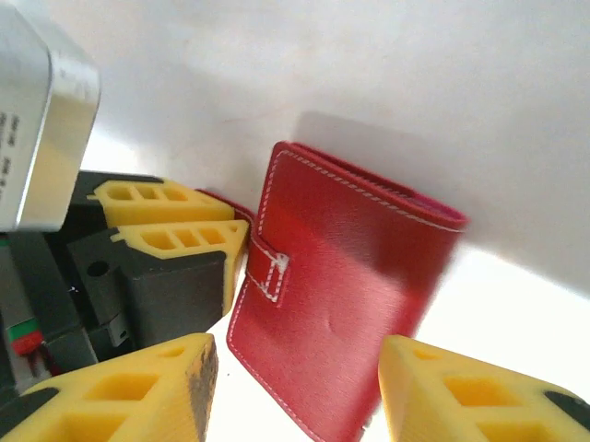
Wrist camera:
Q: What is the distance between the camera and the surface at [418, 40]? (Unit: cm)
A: 11.9
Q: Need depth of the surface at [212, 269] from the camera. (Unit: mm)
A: 134
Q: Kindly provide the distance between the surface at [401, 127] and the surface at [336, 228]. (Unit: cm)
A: 4.3
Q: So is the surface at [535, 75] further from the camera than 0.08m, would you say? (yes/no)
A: yes
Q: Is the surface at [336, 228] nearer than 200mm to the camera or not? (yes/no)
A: yes
